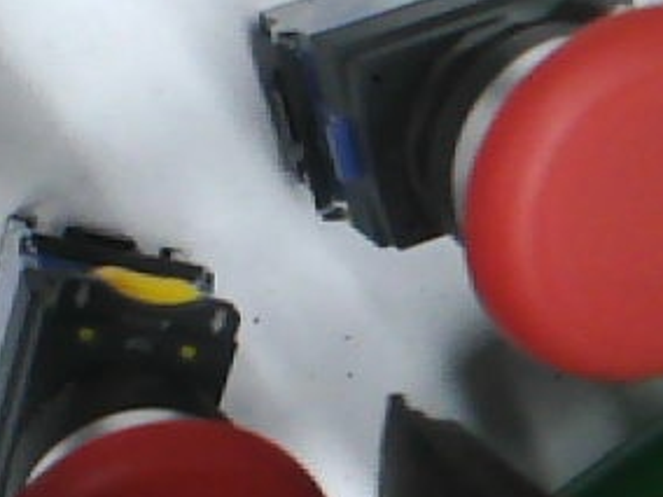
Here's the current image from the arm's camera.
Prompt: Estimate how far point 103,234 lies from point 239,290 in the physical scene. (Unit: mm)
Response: 26 millimeters

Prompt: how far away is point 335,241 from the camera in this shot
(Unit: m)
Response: 0.193 meters

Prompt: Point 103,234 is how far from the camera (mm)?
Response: 178 millimeters

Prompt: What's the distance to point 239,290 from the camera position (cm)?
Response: 19.0 centimeters

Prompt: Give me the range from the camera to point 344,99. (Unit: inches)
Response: 5.9 inches

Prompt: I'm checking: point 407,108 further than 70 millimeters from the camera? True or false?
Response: true

